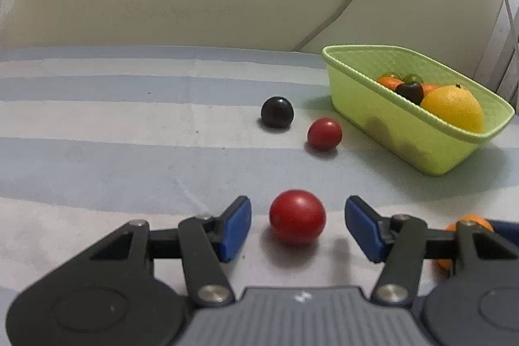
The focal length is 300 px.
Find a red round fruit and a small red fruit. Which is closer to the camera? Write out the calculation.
Red round fruit: pixel (297, 217), depth ≈ 14.1 cm
Small red fruit: pixel (325, 133), depth ≈ 22.7 cm
Depths: 14.1 < 22.7
Closer: red round fruit
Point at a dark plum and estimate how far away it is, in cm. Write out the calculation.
Pixel: (278, 111)
Edge pixels: (272, 129), (283, 97)
Span in the image = √((283 - 272)² + (129 - 97)²) = 34 px
Actual span ≈ 2.8 cm
Distance from the camera = focal length × actual span / span in the image = 300 × 2.8 / 34 = 24.7 cm
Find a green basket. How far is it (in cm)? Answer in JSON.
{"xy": [376, 117], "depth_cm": 24.9}
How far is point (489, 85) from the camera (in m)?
0.587
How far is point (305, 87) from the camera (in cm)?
33.2
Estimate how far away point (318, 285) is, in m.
0.139
